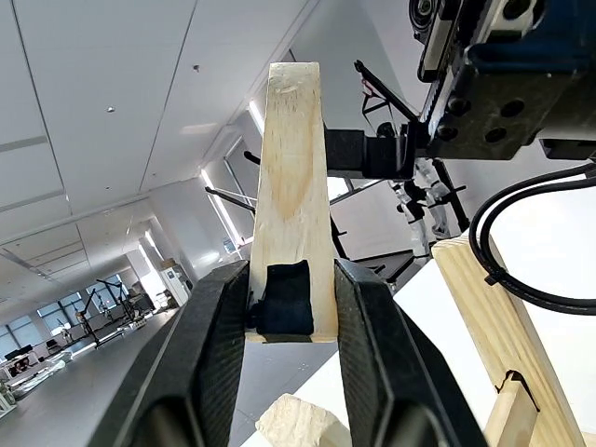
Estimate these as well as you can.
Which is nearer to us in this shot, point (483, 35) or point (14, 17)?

point (483, 35)

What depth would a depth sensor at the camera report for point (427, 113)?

4.6 inches

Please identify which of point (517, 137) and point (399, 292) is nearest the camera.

point (517, 137)

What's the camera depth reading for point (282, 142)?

4.8 inches

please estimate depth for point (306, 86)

5.4 inches

